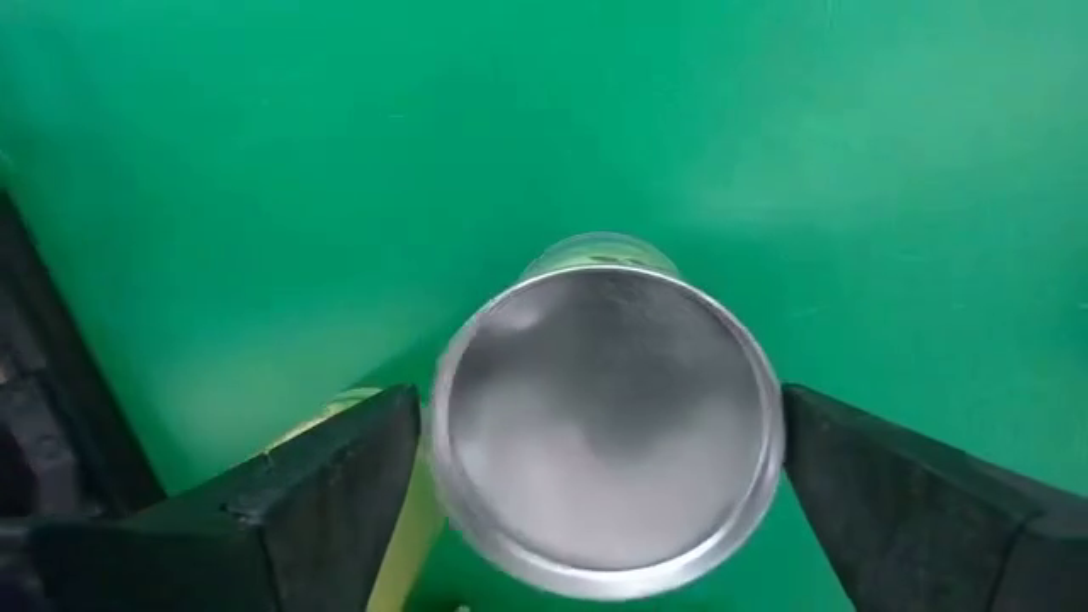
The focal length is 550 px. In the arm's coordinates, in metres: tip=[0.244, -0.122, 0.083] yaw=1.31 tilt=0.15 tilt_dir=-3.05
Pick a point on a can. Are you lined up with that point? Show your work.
Can: pixel (606, 391)
Where the gripper would land: (599, 407)
Gap right in the picture ≈ 0.001 m
Gap up in the picture ≈ 0.003 m
Picture right, in the arm's axes = (cos(yaw), sin(yaw)) = (cos(1.31), sin(1.31)) = (0.258, 0.966)
Picture up, in the arm's axes = (-sin(yaw), cos(yaw)) = (-0.966, 0.258)
Move = gap right * picture right + gap up * picture up = 0.001 * (0.258, 0.966) + 0.003 * (-0.966, 0.258) = (-0.003, 0.002) m
Goal = tip + move = (0.244, -0.122) + (-0.003, 0.002) = (0.241, -0.120) m
Length of the move = sqrt((-0.003)^2 + 0.002^2) = 0.004 m
Lined up (within 0.02 m)? 0.004 < 0.02, so yes
